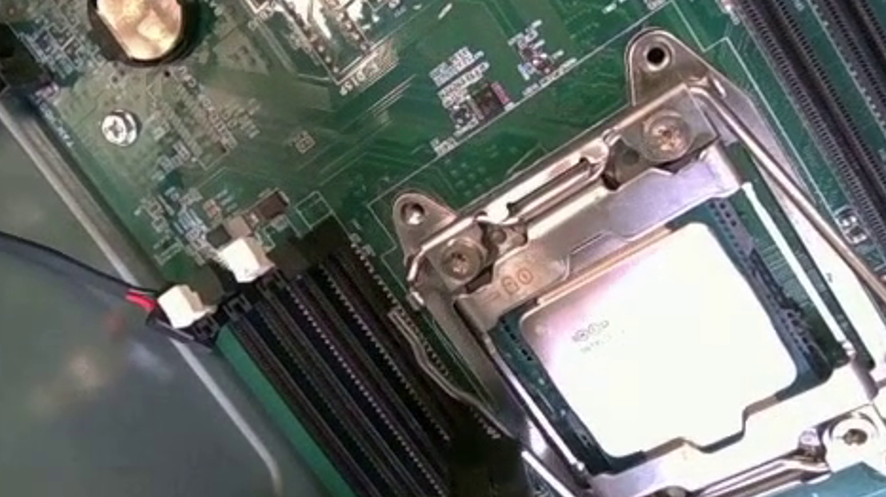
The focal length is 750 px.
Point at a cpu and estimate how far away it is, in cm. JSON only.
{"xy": [672, 340], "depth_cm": 14.5}
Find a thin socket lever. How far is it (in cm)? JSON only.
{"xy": [441, 382], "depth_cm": 16.8}
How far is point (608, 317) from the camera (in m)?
0.147
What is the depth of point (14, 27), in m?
0.167
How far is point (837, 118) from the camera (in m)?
0.129
